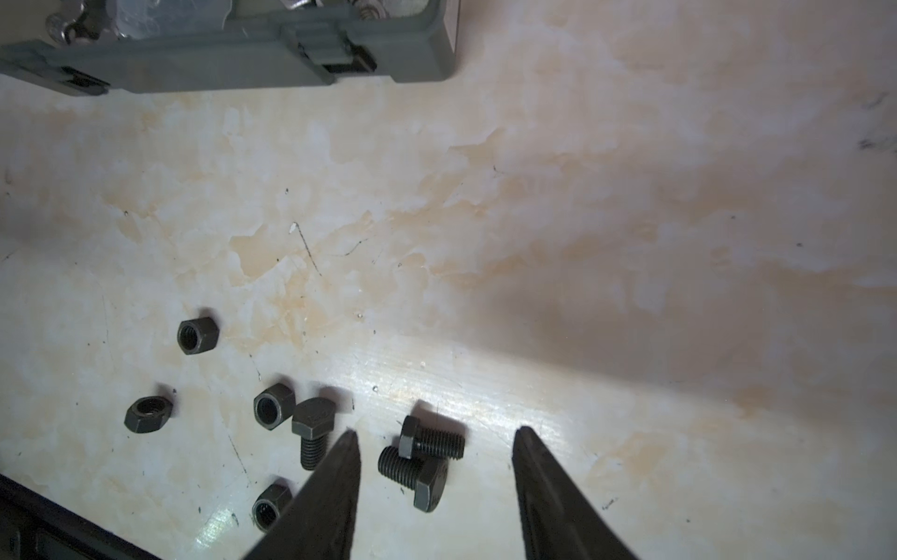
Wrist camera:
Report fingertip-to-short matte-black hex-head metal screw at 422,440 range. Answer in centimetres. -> 7.0cm
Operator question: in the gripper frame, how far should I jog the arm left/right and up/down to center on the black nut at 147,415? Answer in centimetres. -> left 18.6cm and down 8.6cm
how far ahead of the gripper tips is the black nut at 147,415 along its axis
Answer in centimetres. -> 8.2cm
